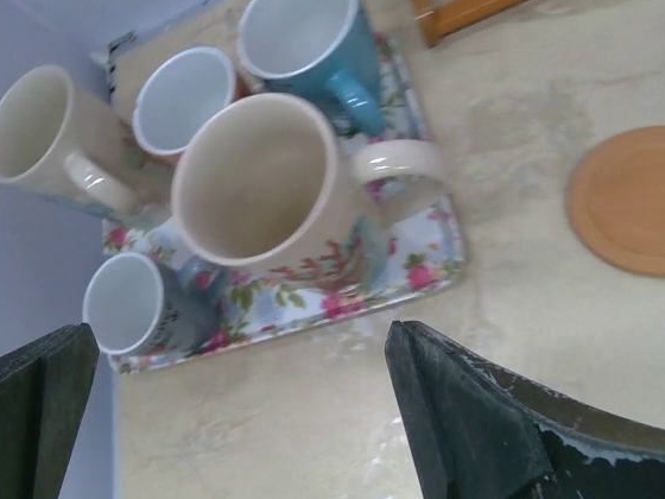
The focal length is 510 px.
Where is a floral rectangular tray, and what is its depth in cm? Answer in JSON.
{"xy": [271, 309], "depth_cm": 38.5}
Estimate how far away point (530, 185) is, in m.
0.325
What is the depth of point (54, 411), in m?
0.119
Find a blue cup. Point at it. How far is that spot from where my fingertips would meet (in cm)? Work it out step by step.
Where the fingertips would meet: at (243, 332), depth ≈ 14.8 cm
Blue cup: at (305, 36), depth ≈ 34.3 cm
Forward = object depth − fingertip depth = 34.3 − 14.8 = 19.5 cm
Right of the fingertips ≈ 3.2 cm
Down from the fingertips ≈ -16.6 cm
Distance = √(forward² + right² + down²) = √(19.5² + 3.2² + (-16.6)²) = 25.8 cm
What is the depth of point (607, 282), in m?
0.291
